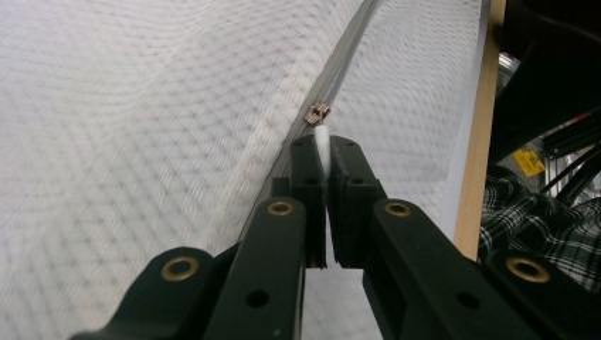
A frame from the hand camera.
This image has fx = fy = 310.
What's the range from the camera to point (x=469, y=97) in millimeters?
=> 240mm or so.
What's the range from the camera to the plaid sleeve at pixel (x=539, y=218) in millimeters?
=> 277mm or so.
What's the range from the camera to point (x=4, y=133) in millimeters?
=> 125mm or so.
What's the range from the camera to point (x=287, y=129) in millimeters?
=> 157mm or so.
